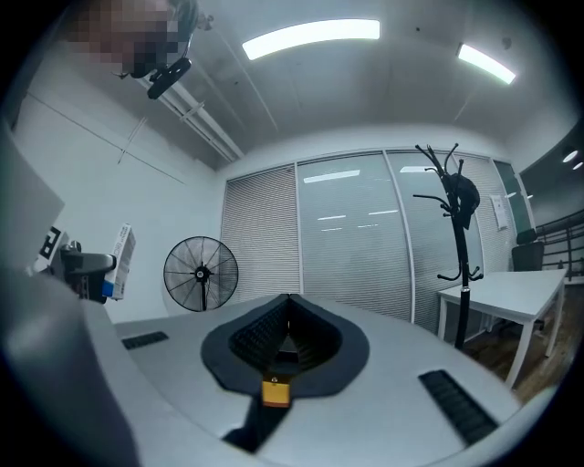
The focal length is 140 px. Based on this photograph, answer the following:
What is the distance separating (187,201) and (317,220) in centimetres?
163.6

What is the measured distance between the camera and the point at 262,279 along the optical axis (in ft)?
4.791

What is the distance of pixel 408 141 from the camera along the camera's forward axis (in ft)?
4.096

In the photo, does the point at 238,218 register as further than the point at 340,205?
Yes

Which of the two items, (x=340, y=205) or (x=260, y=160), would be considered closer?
(x=340, y=205)

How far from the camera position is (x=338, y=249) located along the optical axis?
4.251 feet

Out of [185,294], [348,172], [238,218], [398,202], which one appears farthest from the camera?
[238,218]

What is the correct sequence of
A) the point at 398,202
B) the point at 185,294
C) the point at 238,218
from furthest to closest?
the point at 238,218 > the point at 398,202 > the point at 185,294

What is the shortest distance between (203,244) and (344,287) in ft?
4.854

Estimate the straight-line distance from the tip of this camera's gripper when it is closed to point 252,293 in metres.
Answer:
1.574

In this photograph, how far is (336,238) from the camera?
52.00 inches

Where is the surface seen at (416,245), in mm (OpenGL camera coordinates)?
(1210, -149, -1067)

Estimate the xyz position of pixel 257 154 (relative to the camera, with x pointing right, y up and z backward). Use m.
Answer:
(-0.504, 1.114, -1.837)

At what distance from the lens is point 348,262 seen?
124.6 cm

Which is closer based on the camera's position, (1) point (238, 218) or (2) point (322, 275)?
(2) point (322, 275)

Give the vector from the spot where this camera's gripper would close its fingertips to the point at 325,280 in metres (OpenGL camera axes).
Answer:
(0.328, -0.433, -1.166)

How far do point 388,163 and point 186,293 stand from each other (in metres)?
2.547

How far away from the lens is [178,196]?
1.393 m

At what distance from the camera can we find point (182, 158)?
1.452 meters

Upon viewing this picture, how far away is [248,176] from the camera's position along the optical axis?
181.0cm

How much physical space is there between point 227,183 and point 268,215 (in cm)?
93.3

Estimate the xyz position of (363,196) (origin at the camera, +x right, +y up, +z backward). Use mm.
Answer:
(744, 354, -1319)

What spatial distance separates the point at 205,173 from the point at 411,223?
2.727 metres

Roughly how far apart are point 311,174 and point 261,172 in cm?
68.8

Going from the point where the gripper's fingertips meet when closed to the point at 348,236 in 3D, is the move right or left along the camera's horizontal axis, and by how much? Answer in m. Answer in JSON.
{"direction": "right", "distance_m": 0.555}

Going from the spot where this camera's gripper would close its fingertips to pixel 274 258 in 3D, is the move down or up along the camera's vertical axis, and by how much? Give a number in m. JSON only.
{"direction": "down", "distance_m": 0.253}

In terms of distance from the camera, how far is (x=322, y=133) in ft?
5.235
